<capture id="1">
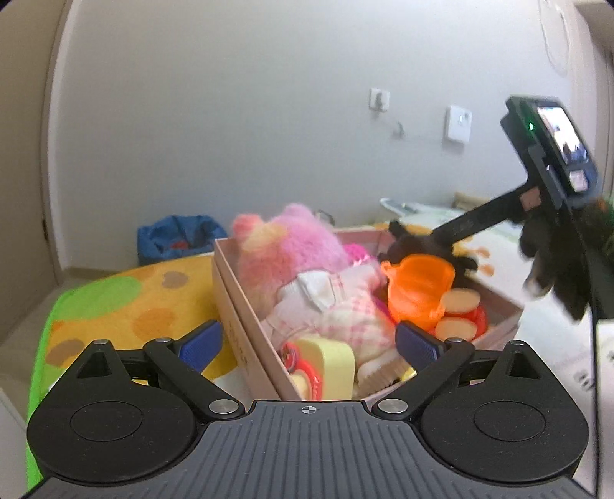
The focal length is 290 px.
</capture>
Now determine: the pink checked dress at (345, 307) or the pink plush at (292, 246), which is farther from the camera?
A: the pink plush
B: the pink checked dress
A
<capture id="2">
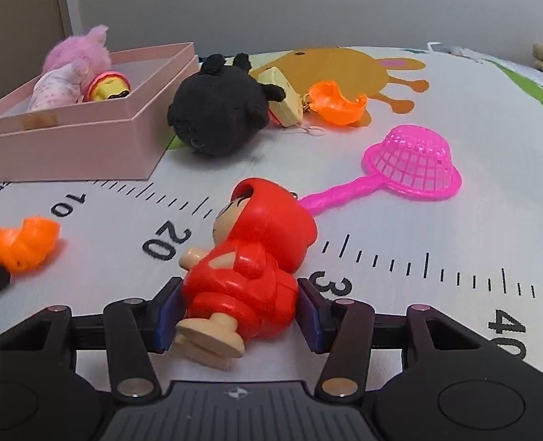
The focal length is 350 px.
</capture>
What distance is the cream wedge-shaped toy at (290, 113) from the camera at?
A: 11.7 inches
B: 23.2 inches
A
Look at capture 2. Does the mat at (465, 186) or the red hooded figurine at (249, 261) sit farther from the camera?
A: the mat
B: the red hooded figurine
A
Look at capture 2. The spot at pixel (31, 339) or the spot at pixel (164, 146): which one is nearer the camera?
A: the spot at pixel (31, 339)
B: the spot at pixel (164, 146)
A
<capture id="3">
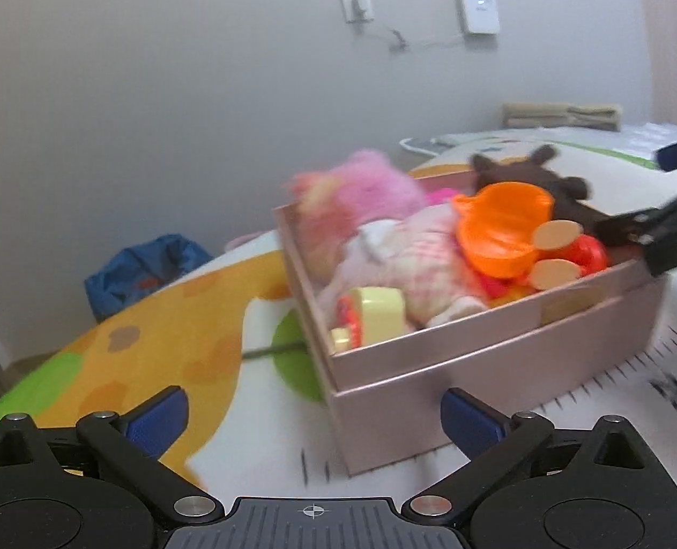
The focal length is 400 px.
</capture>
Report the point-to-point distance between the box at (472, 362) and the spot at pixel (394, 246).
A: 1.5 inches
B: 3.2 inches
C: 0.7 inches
B
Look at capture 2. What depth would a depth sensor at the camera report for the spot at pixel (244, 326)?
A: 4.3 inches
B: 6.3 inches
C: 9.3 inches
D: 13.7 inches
A
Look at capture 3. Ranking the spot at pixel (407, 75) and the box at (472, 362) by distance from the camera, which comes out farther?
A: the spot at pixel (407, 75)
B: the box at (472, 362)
A
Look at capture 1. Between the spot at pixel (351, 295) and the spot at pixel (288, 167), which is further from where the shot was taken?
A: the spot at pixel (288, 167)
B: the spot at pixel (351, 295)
A
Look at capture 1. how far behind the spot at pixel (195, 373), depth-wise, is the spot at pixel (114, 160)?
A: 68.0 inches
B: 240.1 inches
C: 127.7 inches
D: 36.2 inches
D
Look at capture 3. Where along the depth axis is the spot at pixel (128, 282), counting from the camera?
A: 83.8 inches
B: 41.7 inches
B
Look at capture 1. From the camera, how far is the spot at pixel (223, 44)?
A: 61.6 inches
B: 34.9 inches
B
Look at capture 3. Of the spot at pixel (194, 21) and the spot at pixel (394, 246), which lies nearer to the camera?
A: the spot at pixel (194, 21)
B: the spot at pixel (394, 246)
B
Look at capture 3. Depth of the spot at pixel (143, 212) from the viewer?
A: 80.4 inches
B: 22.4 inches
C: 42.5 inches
C
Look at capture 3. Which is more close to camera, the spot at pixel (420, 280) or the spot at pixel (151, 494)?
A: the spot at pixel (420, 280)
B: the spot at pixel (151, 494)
B
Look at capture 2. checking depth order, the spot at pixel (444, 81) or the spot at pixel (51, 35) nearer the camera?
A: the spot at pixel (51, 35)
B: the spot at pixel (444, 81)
B
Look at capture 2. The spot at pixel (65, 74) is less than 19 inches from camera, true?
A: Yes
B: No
A
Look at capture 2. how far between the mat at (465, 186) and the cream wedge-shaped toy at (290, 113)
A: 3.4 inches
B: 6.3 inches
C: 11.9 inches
B
